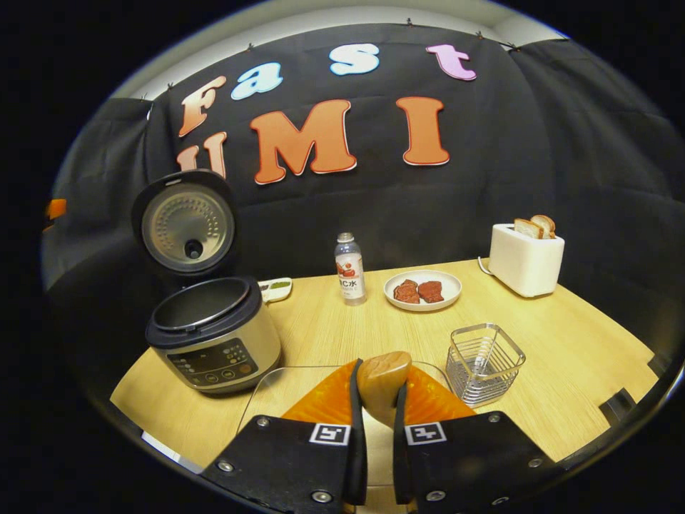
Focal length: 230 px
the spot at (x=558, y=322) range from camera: 28.6 centimetres
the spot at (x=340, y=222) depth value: 77.2 centimetres
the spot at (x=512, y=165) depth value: 60.4 centimetres
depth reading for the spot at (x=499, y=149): 59.5 centimetres
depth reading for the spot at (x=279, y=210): 77.6 centimetres
